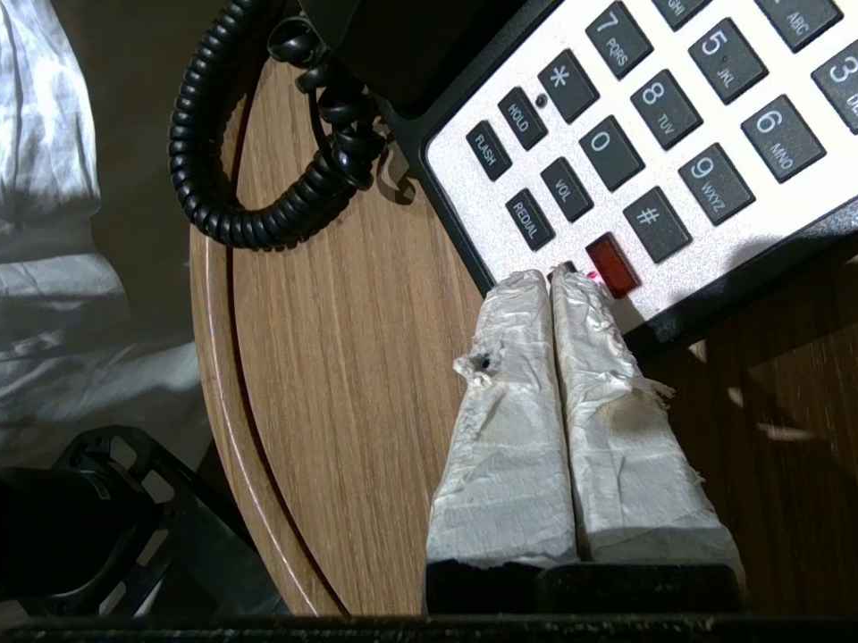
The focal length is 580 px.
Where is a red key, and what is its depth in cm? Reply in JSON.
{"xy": [611, 264], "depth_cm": 13.6}
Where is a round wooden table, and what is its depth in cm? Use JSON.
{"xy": [352, 375], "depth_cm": 21.9}
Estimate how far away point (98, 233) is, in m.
0.41
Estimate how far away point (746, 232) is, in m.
0.12
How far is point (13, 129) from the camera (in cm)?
33.5
